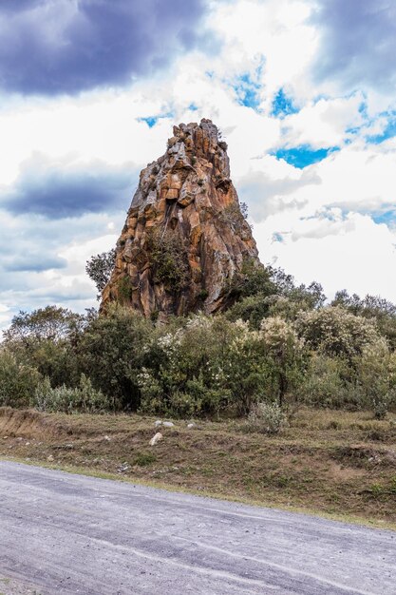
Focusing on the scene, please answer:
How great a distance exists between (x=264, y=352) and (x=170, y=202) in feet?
129

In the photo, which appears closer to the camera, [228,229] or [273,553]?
[273,553]

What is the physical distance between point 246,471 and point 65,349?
17511mm

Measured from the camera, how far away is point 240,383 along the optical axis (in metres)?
19.4

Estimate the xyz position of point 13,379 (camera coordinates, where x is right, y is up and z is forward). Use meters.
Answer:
(-9.36, -4.17, 25.50)

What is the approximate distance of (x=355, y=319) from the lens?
33.8 meters

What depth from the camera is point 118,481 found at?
1205cm

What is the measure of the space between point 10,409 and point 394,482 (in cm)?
1665

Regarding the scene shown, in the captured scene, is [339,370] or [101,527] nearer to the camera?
[101,527]

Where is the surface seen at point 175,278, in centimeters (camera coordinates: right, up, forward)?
(-232, 198, 5116)

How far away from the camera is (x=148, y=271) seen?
2096 inches

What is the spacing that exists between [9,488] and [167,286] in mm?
41002

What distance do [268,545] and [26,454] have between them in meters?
12.0

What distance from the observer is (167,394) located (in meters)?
21.0

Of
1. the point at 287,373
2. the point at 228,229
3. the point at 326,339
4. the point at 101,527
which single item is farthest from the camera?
the point at 228,229

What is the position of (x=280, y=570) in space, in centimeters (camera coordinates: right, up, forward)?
(102, -337, 620)

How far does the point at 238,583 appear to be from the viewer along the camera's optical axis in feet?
19.1

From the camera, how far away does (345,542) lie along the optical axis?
7.41m

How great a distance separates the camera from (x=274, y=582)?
231 inches

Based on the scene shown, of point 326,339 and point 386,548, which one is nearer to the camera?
point 386,548

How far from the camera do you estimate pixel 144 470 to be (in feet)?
43.7

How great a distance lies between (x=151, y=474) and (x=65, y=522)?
186 inches

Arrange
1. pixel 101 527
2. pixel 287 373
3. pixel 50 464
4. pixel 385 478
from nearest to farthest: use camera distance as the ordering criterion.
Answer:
1. pixel 101 527
2. pixel 385 478
3. pixel 50 464
4. pixel 287 373
